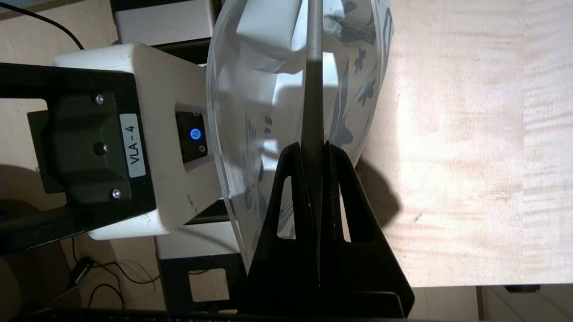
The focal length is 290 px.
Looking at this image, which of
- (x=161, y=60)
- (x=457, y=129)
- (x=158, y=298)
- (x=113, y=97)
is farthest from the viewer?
(x=158, y=298)

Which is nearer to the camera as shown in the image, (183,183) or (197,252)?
(183,183)

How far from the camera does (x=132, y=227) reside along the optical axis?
0.653 ft

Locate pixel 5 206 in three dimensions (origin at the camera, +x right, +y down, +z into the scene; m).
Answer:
(-1.256, 0.198, 1.263)

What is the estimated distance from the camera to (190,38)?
39.7 centimetres

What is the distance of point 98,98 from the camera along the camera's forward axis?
17.7 cm

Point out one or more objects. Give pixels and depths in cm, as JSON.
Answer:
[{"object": "slim grey toothbrush", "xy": [314, 80], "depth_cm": 11.9}]

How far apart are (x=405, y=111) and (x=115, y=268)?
141.7 centimetres

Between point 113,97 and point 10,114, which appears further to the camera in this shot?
point 10,114

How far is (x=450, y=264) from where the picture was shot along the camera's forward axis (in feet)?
0.878

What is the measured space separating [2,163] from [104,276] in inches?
26.01

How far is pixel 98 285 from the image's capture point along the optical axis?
127.6cm

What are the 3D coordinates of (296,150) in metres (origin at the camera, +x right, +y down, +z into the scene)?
(0.003, -0.004, 0.113)

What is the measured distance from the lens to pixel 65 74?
6.11 inches

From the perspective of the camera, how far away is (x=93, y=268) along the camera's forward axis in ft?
4.169

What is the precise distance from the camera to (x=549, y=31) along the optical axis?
23.0 centimetres

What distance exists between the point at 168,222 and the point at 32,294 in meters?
1.466

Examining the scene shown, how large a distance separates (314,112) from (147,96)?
13.5 cm
